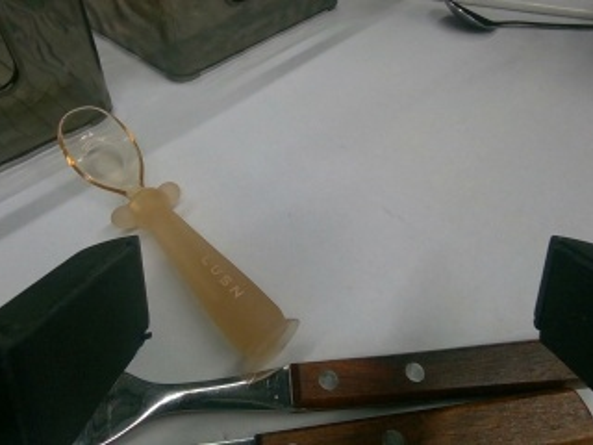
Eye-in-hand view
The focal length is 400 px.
Question: Is the spot at (462, 258) set back farther from the camera than the spot at (573, 104)? Write 1 for yes and 0 for no.
Answer: 0

Question: Which is nearer to us in this shot, the spot at (84, 288) or the spot at (360, 310)?
Answer: the spot at (84, 288)

Question: How distant is the spot at (536, 206) from the spot at (462, 258)? No need to be exact.
Answer: 5 centimeters

Question: checking depth order, the spot at (310, 128) or the spot at (301, 371) nearer the camera?
Answer: the spot at (301, 371)

Question: Distance between the spot at (84, 288) and the spot at (301, 371) please
No need to be exact.
Answer: 7 centimeters

Question: Tell me how far into the scene the spot at (536, 206) sits, measured from the camera. No need to be exact.
Answer: 18 centimeters

